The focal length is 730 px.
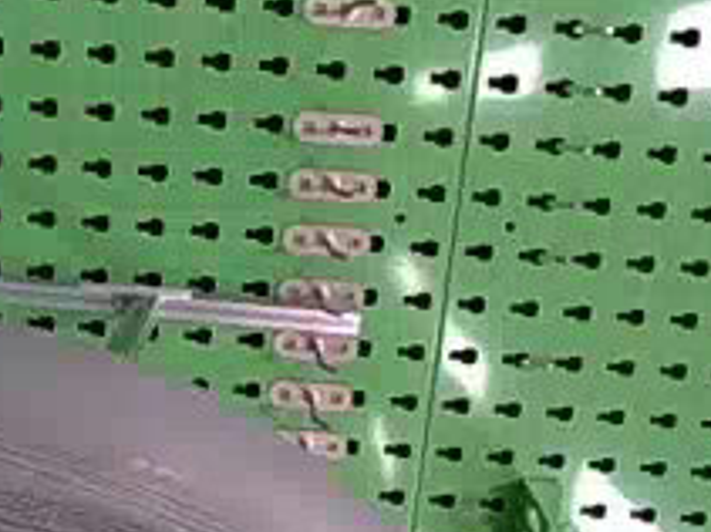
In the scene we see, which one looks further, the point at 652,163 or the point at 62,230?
the point at 652,163

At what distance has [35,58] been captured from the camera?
0.596m

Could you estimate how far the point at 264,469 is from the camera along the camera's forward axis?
0.112m

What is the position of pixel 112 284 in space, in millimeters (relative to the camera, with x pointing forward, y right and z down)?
(640, -222, 17)

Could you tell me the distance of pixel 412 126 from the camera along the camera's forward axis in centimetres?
65.9

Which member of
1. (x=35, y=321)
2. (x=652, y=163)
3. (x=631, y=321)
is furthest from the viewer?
(x=631, y=321)

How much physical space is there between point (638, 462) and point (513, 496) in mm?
125

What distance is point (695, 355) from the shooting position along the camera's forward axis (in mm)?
744

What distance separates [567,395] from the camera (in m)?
0.735

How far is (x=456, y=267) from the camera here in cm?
69.2

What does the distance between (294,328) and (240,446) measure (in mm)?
550

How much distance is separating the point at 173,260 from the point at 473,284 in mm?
277

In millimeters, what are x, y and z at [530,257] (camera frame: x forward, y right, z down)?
(715, 159, -8)

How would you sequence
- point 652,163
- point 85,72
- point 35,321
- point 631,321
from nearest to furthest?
point 85,72
point 35,321
point 652,163
point 631,321

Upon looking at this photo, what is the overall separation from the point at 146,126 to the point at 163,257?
4.72 inches

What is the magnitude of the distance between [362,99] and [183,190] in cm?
17.7

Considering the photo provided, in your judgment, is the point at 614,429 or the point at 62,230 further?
the point at 614,429

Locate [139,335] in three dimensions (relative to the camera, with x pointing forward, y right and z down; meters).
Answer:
(0.524, -0.161, 0.051)

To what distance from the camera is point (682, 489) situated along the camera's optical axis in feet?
2.538

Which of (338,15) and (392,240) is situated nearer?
(338,15)

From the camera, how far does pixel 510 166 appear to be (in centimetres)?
68.0

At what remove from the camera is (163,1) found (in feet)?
2.045
